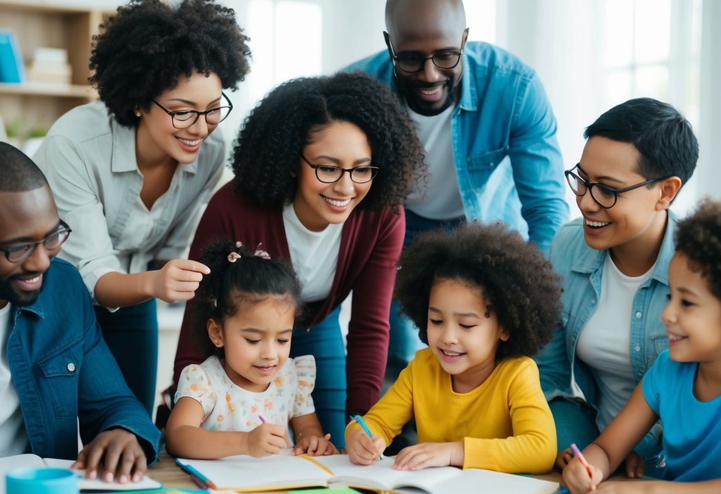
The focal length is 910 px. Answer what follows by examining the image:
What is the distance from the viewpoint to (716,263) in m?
1.52

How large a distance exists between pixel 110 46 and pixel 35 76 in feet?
10.7

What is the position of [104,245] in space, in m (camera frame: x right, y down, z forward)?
(-0.60, 0.00, 2.11)

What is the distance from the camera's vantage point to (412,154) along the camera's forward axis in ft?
6.93

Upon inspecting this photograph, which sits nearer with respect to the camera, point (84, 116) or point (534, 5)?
point (84, 116)

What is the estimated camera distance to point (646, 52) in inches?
167

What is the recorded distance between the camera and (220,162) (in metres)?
2.38

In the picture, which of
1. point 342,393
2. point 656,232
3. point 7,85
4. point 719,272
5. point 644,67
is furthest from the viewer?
point 7,85

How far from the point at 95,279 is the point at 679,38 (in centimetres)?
294

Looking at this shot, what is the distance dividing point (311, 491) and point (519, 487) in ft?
1.10

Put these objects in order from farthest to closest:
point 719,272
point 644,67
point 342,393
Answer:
point 644,67, point 342,393, point 719,272

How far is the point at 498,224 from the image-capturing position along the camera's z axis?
1.95 meters

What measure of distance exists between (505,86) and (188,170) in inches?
34.8

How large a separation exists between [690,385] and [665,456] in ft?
0.83

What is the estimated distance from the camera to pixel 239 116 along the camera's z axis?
6565mm

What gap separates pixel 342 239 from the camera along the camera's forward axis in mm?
2152

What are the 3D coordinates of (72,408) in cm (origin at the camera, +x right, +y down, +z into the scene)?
(-54, 30, 170)

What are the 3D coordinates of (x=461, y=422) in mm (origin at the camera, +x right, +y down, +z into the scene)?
(195, 339, 1776)

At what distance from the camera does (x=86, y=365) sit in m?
1.74

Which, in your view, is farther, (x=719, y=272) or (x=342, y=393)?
(x=342, y=393)

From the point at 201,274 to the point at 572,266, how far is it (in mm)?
822

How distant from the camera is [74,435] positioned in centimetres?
173

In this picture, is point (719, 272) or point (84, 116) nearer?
point (719, 272)
